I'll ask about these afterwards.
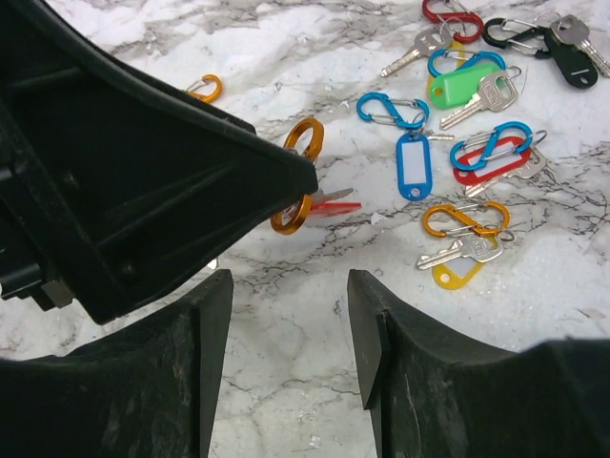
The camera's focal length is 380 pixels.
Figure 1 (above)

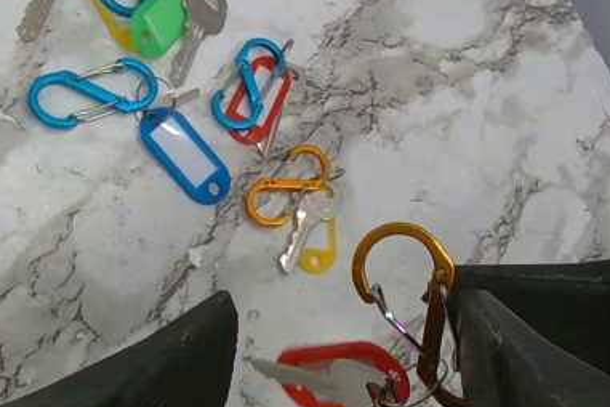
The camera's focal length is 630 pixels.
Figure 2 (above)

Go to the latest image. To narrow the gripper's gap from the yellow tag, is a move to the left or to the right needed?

Left

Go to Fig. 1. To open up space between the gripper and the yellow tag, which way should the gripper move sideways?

Left

